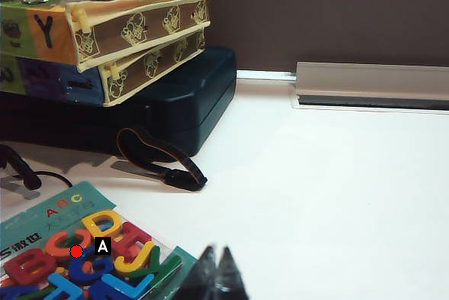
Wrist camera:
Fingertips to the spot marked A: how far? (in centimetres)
21.0
